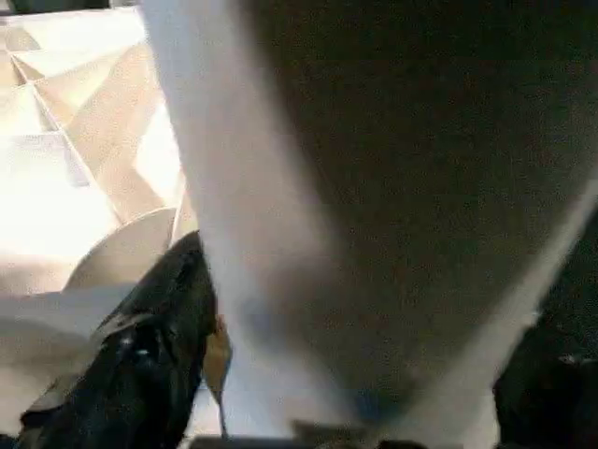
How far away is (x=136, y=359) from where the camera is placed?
2.52 inches

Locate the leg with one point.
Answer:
(308, 234)
